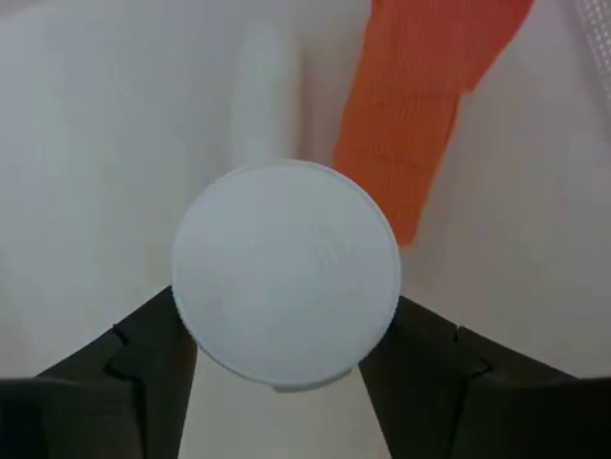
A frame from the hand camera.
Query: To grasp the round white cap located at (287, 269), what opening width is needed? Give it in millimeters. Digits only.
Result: 43
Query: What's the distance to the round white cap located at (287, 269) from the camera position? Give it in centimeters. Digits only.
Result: 7.8
